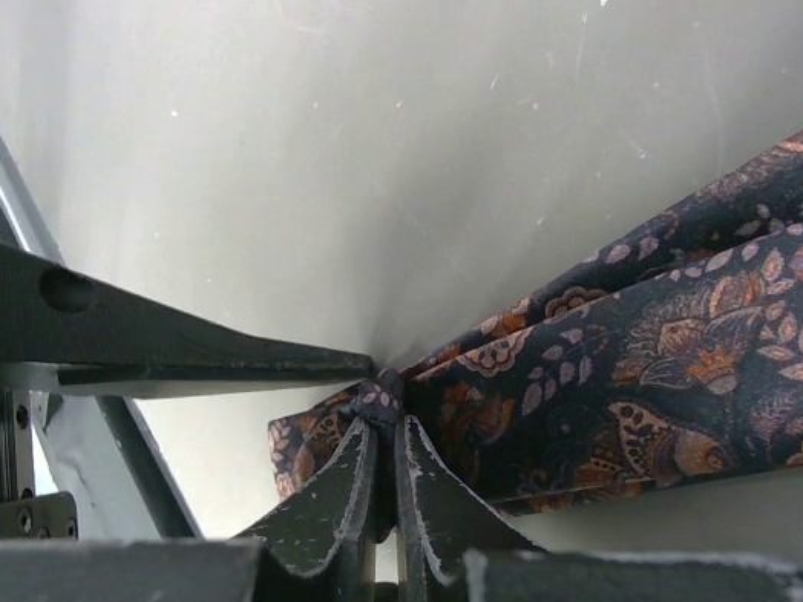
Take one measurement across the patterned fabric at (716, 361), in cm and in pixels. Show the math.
Real size ≈ 4.4 cm
Edges: (639, 229), (779, 468)
Size in the image = sqrt((779 - 639)^2 + (468 - 229)^2) = 277 px
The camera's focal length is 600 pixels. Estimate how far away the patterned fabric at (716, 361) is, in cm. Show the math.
Distance = focal length * real size / size in the image = 600 * 4.4 / 277 = 9.5 cm
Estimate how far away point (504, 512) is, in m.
0.133
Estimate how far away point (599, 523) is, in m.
0.119
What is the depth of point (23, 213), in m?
0.395
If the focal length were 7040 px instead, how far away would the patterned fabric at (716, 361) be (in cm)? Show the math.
Distance = focal length * real size / size in the image = 7040 * 4.4 / 277 = 111.8 cm
